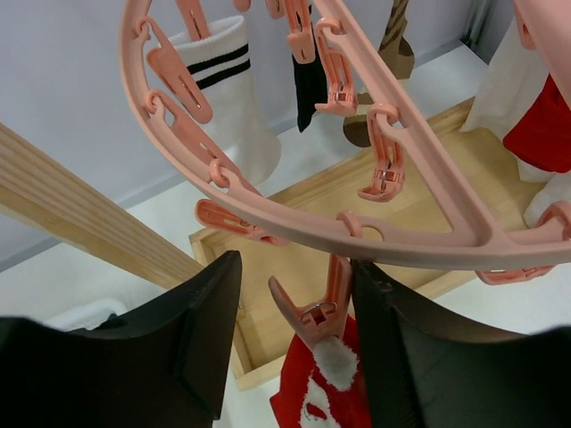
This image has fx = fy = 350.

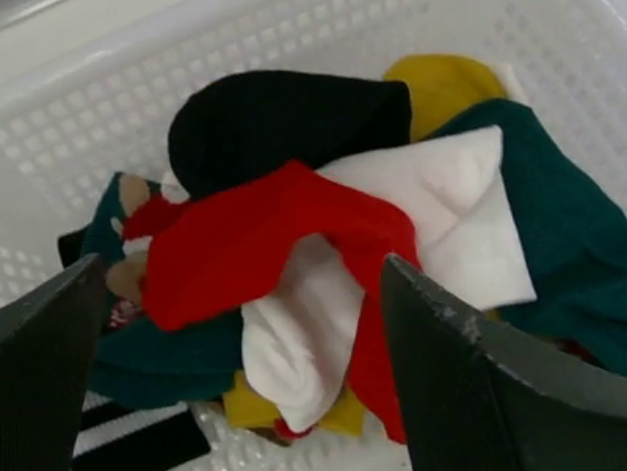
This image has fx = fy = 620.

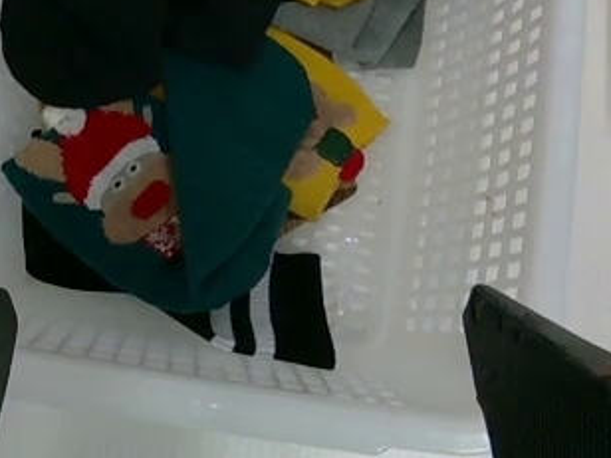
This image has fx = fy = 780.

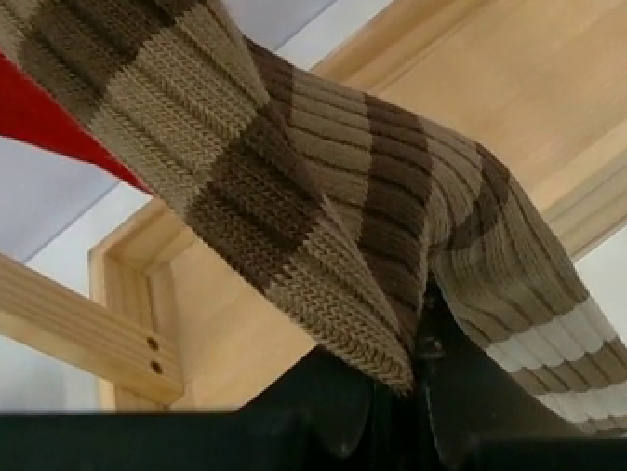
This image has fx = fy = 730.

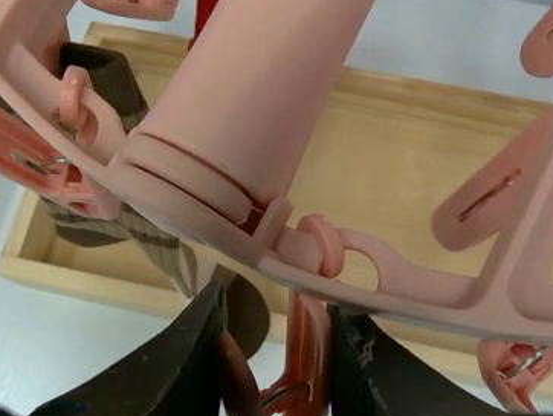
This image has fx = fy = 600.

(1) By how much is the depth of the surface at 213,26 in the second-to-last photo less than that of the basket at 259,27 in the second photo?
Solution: 22.1 centimetres
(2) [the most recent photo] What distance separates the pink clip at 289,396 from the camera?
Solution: 13.0 centimetres
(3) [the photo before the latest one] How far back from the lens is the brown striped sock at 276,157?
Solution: 9.0 centimetres
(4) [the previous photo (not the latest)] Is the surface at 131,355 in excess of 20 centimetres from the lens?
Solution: yes
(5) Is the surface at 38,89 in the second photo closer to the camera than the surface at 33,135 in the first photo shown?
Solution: yes
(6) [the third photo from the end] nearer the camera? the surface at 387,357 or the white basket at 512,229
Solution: the white basket at 512,229
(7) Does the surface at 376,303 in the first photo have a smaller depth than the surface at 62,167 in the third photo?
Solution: yes
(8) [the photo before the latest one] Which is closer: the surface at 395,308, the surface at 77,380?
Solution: the surface at 395,308
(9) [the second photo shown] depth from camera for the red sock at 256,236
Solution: 27.9 centimetres
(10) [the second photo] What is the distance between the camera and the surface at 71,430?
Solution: 12.4 centimetres
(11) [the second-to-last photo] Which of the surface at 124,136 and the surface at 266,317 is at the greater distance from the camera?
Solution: the surface at 266,317
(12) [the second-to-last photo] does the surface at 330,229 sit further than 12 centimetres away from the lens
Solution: no
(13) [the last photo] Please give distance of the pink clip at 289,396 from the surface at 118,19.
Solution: 54.9 centimetres
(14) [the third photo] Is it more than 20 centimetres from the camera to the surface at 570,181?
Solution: yes
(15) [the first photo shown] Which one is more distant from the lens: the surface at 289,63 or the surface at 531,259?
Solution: the surface at 289,63
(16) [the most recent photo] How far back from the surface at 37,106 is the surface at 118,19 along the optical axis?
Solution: 48.8 centimetres
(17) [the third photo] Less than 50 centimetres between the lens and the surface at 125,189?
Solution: yes
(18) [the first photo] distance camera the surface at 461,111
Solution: 54.5 centimetres
